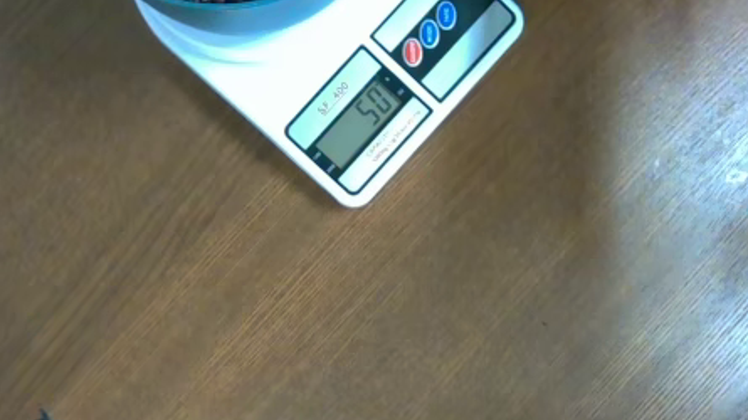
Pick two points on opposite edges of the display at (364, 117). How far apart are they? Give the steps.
True size ~ 5.1 cm
Endpoints: (328, 156), (389, 91)
Size in the image = sqrt((389 - 328)**2 + (156 - 91)**2) = 89 px
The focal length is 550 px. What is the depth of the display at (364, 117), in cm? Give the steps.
Distance from the camera = focal length * true size / size in the image = 550 * 5.1 / 89 = 31.5 cm
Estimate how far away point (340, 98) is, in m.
0.309
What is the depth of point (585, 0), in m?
0.327
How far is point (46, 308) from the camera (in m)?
0.329
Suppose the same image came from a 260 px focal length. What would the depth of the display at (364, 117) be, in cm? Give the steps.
Distance from the camera = focal length * true size / size in the image = 260 * 5.1 / 89 = 14.9 cm
